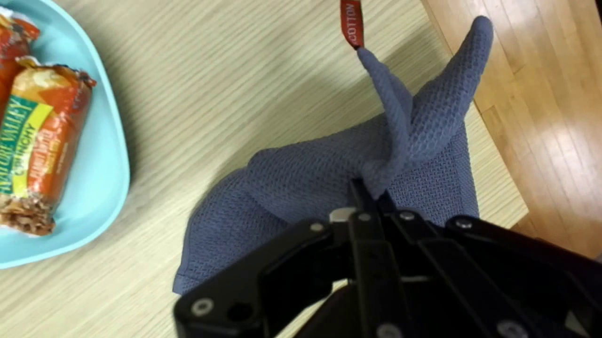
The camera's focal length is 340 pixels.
Please report the distance between the lens and the surface at (542, 173). I need it in inches. -> 53.2 inches
If I'm looking through this camera, how far away is the light blue bowl @ (101, 174)? I need it in inches. -> 10.7 inches
Is the surface at (431, 67) further away from the camera than the surface at (501, 87)? Answer yes or no. -> no
